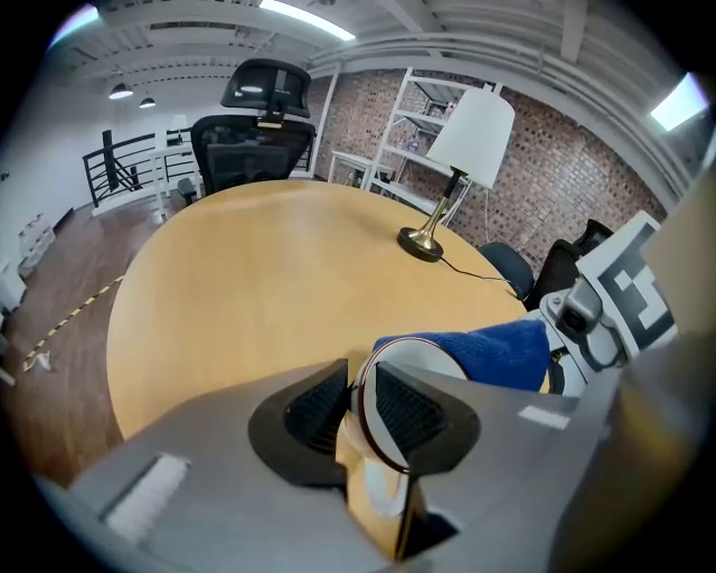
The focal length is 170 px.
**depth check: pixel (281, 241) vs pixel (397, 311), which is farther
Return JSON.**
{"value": "pixel (281, 241)"}

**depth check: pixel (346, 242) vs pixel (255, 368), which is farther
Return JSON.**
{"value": "pixel (346, 242)"}

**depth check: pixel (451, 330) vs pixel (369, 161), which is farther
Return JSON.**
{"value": "pixel (369, 161)"}

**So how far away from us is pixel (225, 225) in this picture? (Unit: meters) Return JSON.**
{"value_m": 0.276}

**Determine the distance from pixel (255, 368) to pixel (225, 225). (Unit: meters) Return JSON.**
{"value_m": 0.293}

